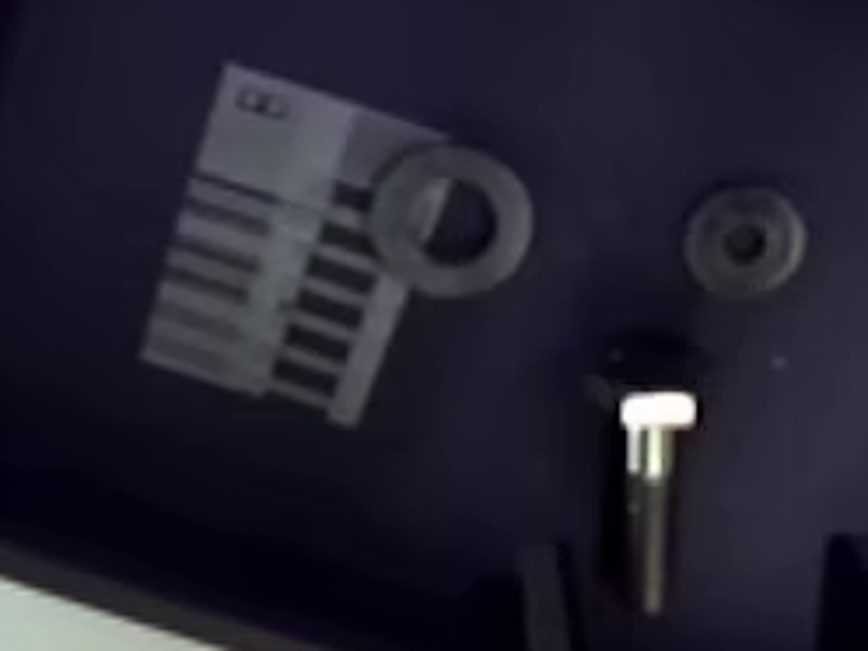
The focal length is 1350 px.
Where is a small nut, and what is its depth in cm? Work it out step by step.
Pixel: (754, 243)
Endpoints: (684, 241), (803, 241)
Span in the image = 803 - 684 = 119 px
Real span ≈ 1.8 cm
Depth = focal length * real span / span in the image = 1350 * 1.8 / 119 = 20.4 cm
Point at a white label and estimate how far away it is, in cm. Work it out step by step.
Pixel: (274, 281)
Endpoints: (181, 211), (392, 276)
Span in the image = sqrt((392 - 181)^2 + (276 - 211)^2) = 221 px
Real span ≈ 3.3 cm
Depth = focal length * real span / span in the image = 1350 * 3.3 / 221 = 20.2 cm
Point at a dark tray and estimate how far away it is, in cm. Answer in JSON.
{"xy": [5, 169], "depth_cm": 19.0}
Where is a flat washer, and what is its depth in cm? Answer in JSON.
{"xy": [453, 211], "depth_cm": 19.2}
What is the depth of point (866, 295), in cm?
19.8
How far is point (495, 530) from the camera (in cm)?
22.1
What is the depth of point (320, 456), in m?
0.214
